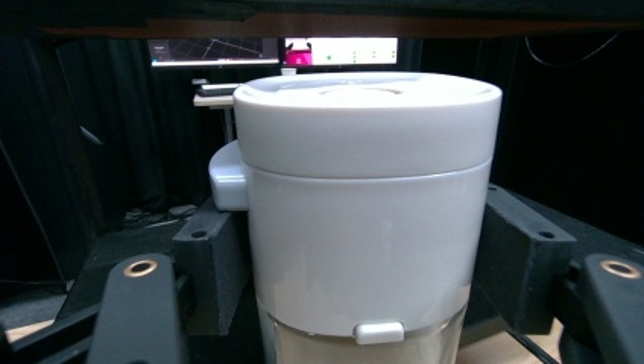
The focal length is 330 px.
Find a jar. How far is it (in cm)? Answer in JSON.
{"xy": [365, 205], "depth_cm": 6.7}
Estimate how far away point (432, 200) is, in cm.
6.9
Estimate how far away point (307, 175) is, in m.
0.066
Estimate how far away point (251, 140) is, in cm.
7.1
